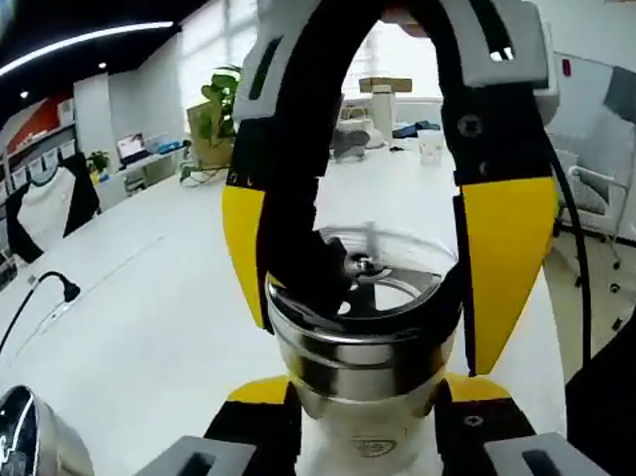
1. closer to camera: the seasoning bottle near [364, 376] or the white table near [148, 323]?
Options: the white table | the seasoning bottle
the seasoning bottle
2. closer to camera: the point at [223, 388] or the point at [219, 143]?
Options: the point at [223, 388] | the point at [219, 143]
the point at [223, 388]
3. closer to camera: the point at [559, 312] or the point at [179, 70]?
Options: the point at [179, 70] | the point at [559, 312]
the point at [559, 312]
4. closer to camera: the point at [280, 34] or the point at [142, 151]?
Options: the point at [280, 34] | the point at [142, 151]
the point at [280, 34]
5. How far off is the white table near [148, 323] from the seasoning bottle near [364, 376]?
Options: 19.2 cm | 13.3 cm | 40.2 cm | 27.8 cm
27.8 cm
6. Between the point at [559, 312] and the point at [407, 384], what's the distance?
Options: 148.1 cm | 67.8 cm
148.1 cm
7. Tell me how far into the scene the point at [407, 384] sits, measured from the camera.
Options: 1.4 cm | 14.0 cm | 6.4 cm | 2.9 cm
6.4 cm
